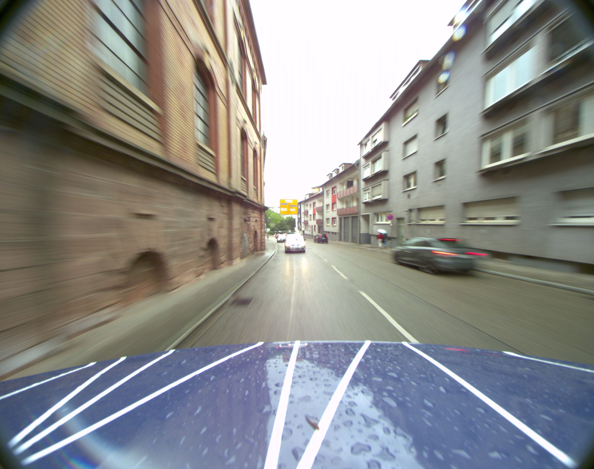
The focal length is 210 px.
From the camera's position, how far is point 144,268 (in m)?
4.68

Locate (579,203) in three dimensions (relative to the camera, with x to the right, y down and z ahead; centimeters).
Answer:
(940, -110, 696)

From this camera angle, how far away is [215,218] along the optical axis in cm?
795

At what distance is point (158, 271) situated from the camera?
4860mm

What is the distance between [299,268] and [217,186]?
508cm

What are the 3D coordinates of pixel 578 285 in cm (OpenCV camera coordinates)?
(810, 141, 602)

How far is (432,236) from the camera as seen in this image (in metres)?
14.1

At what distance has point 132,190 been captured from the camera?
3.99 m

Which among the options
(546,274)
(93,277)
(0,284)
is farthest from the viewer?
(546,274)

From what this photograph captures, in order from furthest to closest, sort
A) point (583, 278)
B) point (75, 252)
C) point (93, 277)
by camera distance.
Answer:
point (583, 278), point (93, 277), point (75, 252)

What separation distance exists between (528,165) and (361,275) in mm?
7786

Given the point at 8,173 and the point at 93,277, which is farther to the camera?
the point at 93,277

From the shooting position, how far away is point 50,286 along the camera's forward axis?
2.66 meters

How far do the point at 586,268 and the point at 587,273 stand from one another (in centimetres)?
18

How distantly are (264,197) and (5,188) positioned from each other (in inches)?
638

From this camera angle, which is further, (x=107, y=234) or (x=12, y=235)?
(x=107, y=234)

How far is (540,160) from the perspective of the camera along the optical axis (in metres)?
7.46

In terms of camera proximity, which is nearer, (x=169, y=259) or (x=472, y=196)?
(x=169, y=259)

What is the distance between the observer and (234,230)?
9.48m

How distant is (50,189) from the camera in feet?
8.76

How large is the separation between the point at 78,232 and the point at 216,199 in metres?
5.07

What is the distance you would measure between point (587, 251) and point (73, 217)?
42.2 ft

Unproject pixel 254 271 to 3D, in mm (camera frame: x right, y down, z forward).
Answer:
(-1874, 1486, 9039)
